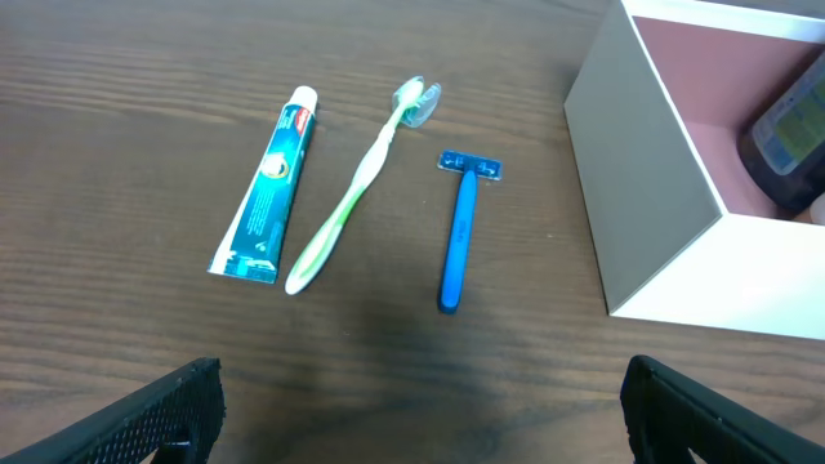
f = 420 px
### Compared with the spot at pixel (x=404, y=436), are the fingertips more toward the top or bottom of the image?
top

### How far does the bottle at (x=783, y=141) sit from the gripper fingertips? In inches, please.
13.1 in

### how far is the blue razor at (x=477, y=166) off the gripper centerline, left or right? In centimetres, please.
right by 4.2 cm

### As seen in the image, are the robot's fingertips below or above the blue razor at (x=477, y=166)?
below

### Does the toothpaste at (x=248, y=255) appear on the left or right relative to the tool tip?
left

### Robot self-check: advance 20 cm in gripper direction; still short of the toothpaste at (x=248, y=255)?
nope

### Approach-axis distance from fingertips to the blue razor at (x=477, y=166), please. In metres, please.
0.199 m

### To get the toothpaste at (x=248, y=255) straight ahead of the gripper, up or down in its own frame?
down

